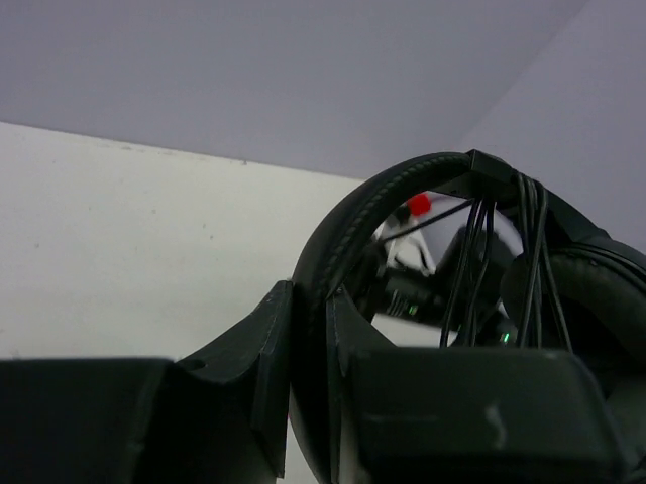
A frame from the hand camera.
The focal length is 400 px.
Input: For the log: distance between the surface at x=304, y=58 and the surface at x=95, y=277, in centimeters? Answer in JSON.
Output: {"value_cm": 49.7}
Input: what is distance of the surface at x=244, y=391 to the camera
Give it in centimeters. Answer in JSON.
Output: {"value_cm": 5.8}
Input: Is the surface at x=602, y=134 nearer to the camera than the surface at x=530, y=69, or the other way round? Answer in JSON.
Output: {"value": "surface at x=602, y=134"}
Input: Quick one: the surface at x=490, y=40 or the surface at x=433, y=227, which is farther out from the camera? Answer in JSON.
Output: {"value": "surface at x=433, y=227"}
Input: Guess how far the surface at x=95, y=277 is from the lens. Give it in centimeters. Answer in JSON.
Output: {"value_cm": 58.5}
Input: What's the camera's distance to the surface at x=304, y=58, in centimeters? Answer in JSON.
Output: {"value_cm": 68.9}
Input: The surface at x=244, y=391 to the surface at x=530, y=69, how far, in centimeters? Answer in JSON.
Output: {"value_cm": 97.4}
